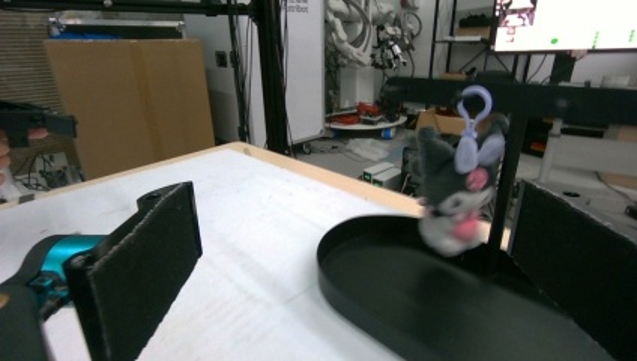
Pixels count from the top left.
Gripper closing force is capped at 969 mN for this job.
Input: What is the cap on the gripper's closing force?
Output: 969 mN
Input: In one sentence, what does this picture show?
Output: A gripper's black jaws frame a white tabletop, where a grey plush keychain with a light purple clip appears over a rounded black tray in a cluttered workshop or lab.
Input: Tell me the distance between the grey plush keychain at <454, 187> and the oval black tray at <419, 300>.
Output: 112 mm.
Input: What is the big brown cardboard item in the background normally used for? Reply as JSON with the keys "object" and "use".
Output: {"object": "cardboard box", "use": "packing, storing or shipping goods"}
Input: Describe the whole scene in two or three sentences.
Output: A white work table with a light wooden edge fills the middle of the view, with a black tray and a small grey and pink plush charm on the right and black gripper jaws on both sides. Behind the table are a large cardboard box, dark upright posts, and a whiteboard-like panel. Further back, the room is cluttered with equipment, cables and shelving, and part of a lit screen shows at the top right.
